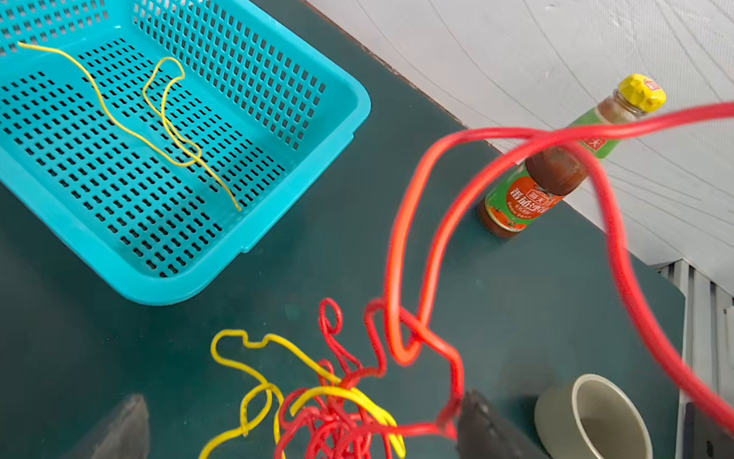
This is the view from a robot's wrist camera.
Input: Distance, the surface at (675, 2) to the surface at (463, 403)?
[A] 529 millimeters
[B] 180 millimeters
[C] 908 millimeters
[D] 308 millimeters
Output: A
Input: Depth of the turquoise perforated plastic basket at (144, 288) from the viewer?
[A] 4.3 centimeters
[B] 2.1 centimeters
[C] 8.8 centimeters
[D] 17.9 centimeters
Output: D
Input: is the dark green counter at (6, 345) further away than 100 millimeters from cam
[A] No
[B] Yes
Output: B
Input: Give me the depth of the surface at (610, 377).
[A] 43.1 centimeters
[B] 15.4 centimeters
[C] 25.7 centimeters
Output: A
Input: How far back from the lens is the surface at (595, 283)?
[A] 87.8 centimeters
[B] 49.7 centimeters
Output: B
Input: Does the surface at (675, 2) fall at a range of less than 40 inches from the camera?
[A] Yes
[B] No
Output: A
